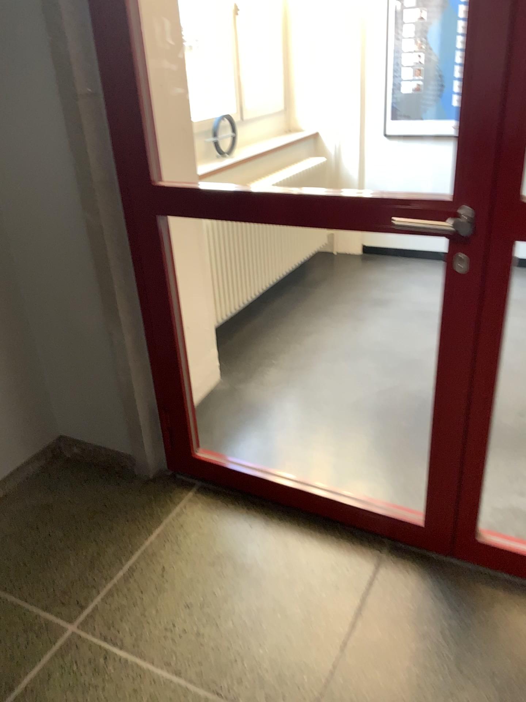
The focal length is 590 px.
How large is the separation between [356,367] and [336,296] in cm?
93

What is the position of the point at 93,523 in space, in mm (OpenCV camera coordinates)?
(-600, 613, 2057)

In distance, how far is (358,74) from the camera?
12.8 feet

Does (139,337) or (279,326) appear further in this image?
(279,326)

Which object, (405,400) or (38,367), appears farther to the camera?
(405,400)

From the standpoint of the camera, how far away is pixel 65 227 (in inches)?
75.6

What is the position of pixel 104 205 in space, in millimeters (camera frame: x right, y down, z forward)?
(-485, -434, 1777)

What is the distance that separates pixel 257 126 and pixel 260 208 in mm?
2551

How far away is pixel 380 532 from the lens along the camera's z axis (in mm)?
1893

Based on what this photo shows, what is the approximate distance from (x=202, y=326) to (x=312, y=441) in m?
0.73

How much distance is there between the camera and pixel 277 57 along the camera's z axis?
3963 mm

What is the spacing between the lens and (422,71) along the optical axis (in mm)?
3693

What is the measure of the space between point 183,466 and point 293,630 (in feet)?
2.55

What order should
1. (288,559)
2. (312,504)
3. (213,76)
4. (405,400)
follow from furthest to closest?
(213,76), (405,400), (312,504), (288,559)

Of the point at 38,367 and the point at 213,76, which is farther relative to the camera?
the point at 213,76

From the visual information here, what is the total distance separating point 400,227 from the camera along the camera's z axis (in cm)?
140

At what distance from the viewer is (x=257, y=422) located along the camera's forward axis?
2541mm

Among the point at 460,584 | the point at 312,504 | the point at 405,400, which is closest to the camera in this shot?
the point at 460,584

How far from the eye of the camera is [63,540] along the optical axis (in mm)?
1992

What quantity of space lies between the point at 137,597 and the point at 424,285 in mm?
2821

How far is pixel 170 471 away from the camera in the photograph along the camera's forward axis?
2246 millimetres

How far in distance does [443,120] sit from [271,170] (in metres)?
1.16

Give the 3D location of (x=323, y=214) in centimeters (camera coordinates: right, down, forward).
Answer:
(15, -35, 151)
